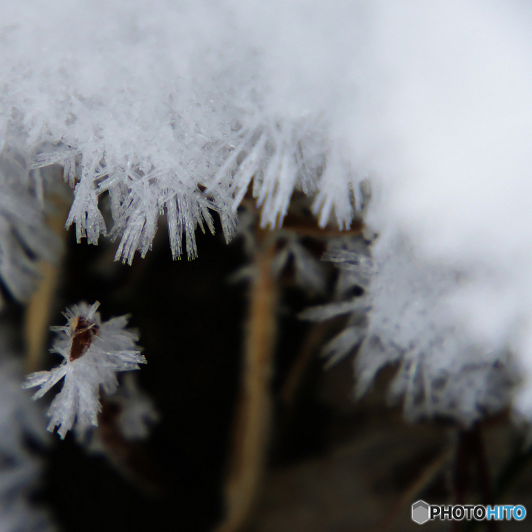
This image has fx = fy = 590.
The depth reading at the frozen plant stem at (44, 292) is 2 inches.
